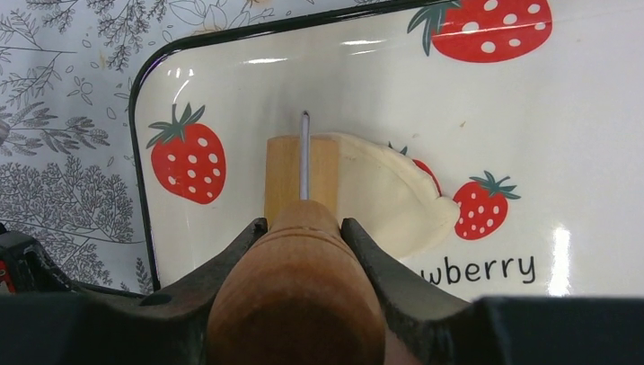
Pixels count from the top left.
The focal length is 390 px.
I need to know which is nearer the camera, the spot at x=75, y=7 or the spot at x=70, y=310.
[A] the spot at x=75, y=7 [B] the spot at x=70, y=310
[B]
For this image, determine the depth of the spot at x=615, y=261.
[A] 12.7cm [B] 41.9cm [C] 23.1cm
[C]
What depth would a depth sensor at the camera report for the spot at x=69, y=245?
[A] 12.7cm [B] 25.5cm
[B]
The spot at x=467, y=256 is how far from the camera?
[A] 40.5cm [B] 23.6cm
[B]
